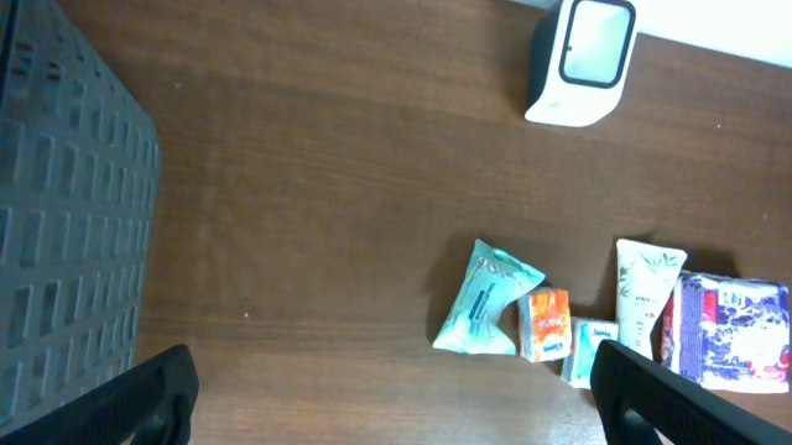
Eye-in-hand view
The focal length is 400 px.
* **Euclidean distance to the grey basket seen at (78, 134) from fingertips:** 23.0 cm.
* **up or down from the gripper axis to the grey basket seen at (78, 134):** Up.
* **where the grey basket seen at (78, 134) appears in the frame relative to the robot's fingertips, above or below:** Above.
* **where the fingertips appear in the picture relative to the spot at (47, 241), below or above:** Below.
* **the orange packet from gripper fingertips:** 38.7 cm.
